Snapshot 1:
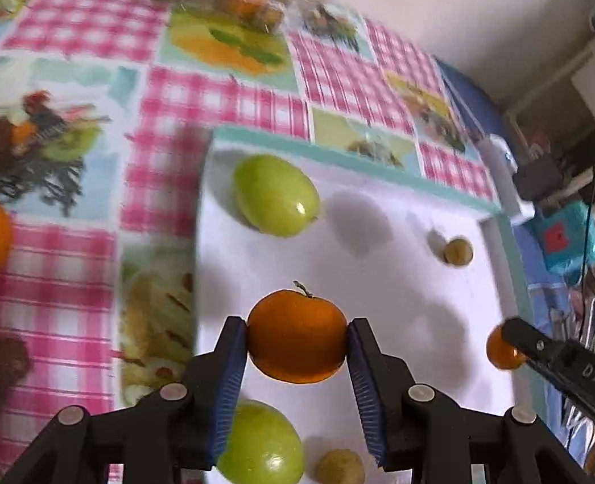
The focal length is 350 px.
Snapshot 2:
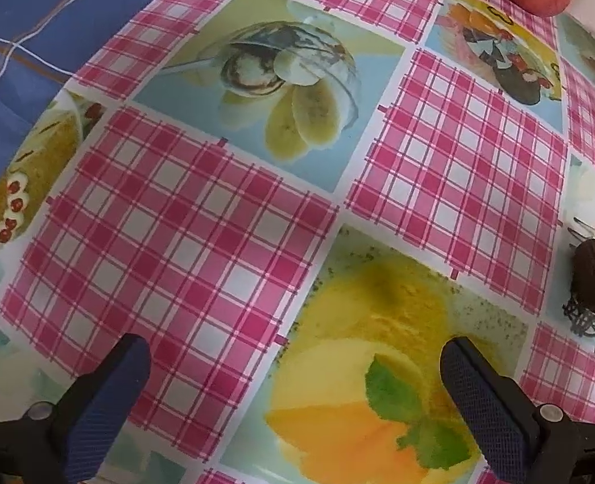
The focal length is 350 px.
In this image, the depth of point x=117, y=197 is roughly 0.14 m.
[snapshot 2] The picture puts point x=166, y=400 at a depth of 0.12 m.
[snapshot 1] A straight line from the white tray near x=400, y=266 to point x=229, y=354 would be 0.18 m long.
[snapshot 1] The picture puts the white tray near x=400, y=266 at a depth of 0.24 m.
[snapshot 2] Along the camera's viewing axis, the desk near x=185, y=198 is 0.15 m out.
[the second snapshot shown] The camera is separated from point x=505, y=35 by 0.20 m.
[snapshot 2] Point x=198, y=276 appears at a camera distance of 0.14 m.
